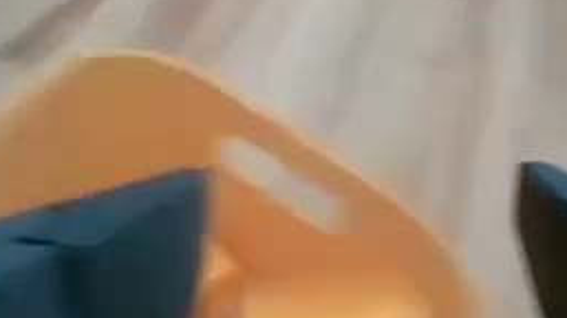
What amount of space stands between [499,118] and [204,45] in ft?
0.523

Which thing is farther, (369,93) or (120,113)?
(369,93)

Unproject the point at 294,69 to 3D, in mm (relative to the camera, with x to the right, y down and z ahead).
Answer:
(6, -45, 358)

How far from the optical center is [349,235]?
0.228 m

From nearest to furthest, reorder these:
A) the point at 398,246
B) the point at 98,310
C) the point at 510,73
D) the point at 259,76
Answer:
the point at 98,310 → the point at 398,246 → the point at 259,76 → the point at 510,73

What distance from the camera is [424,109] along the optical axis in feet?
1.199

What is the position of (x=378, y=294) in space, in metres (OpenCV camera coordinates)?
(0.029, 0.041, 0.225)

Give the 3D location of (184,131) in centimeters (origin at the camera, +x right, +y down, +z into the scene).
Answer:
(-3.2, -0.9, 23.6)

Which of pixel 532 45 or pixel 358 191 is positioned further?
pixel 532 45

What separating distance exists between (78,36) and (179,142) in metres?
0.124

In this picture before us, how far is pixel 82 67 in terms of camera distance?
0.214m

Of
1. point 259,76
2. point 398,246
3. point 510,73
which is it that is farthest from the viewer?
point 510,73

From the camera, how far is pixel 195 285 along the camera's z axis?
3.95 inches

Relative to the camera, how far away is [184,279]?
0.094 m

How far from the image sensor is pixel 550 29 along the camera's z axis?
44.0cm

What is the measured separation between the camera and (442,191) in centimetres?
33.4

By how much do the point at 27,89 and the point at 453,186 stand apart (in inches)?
8.07

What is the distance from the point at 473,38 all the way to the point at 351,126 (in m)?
0.118

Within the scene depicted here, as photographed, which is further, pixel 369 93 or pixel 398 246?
pixel 369 93

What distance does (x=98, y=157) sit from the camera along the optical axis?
24.0 cm

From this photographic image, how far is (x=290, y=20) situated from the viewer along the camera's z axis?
380mm

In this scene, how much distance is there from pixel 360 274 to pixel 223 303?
1.93 inches
